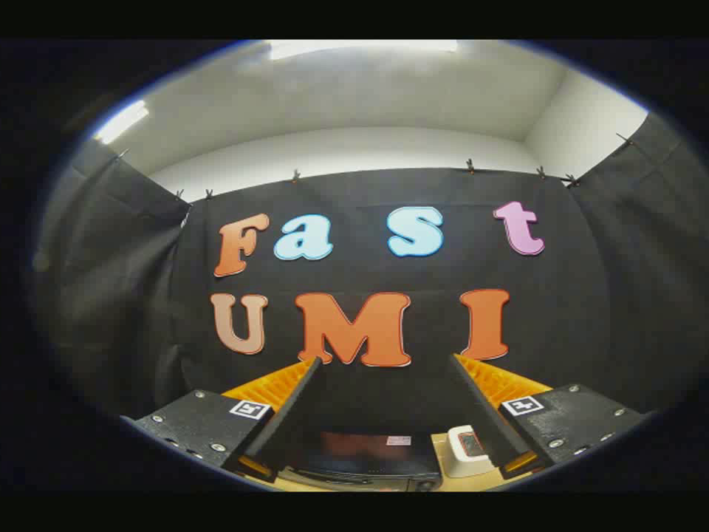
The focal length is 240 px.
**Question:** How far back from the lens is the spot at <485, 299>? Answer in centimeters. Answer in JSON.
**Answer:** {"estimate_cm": 51.9}

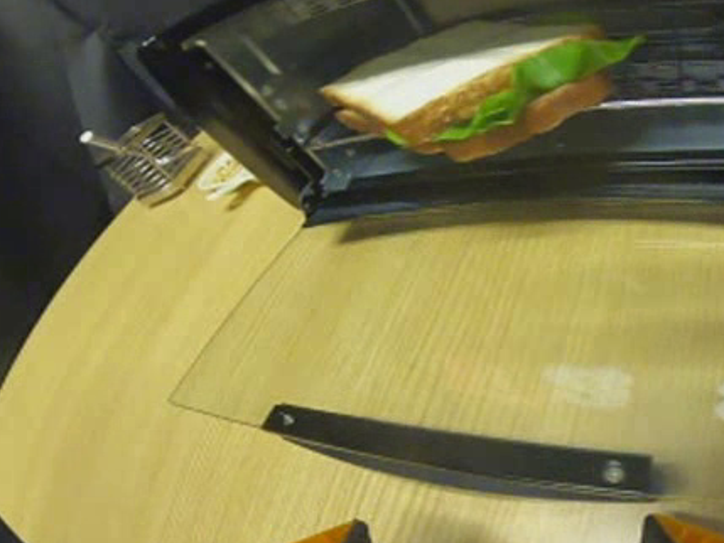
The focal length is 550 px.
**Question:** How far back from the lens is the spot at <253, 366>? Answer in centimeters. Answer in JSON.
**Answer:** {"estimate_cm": 32.7}

